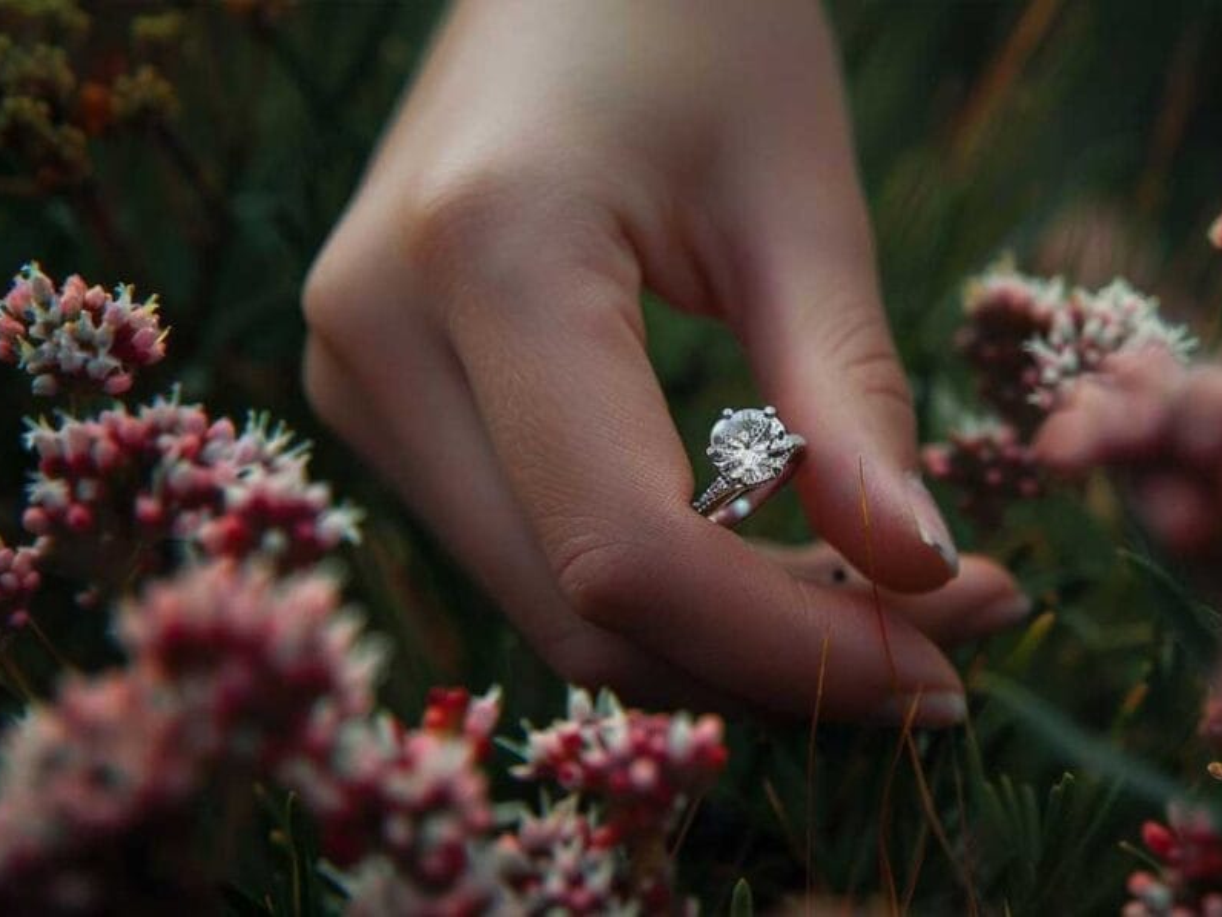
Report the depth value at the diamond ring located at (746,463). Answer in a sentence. The diamond ring located at (746,463) sits about 11.5 inches away.
